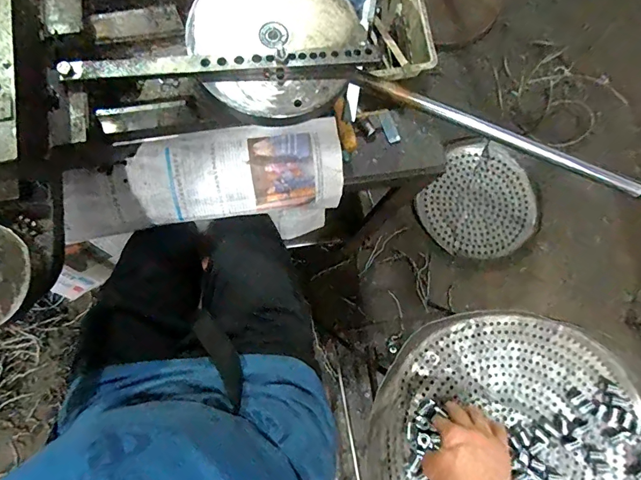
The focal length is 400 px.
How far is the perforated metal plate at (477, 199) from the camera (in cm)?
128.3
